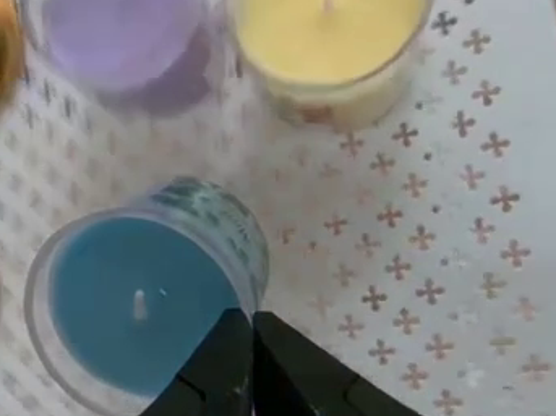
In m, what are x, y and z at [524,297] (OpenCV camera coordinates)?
(0.069, 0.026, 0.157)

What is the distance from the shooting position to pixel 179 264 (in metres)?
0.10

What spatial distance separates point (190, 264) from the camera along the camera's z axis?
105mm

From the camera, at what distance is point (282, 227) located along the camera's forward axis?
0.555 feet

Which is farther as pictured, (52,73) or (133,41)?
(52,73)

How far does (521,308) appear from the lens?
0.513 ft

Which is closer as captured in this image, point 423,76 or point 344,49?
point 344,49

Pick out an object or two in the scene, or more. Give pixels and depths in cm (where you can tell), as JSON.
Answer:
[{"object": "purple candle", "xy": [125, 15], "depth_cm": 15.1}, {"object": "clear glass", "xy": [141, 305]}, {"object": "yellow candle", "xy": [328, 15], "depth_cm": 13.4}]

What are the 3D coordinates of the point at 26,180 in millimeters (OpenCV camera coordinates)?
(-93, -10, 184)

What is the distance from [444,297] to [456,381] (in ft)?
0.08

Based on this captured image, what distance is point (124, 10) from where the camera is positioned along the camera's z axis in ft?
0.49

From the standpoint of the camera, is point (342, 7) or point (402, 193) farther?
point (402, 193)

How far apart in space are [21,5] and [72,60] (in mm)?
69

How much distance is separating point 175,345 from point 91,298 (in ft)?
0.07

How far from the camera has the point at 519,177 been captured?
0.16 m

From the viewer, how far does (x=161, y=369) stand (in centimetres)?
10.5

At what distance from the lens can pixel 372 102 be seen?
0.475 ft

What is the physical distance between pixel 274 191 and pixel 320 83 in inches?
1.91
